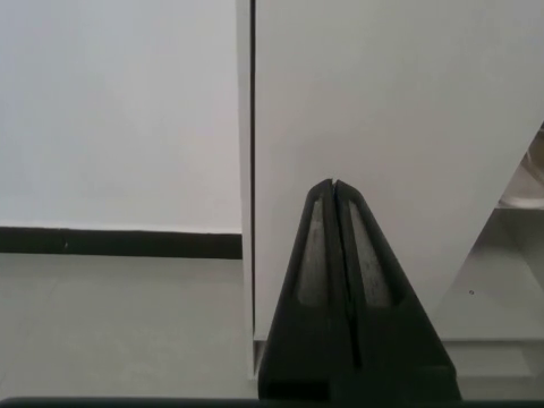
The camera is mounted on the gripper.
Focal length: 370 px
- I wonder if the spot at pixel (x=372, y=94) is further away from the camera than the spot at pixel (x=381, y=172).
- No.
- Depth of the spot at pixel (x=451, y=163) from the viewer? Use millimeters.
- About 303 mm.
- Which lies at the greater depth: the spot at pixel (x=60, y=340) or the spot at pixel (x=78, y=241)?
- The spot at pixel (x=78, y=241).
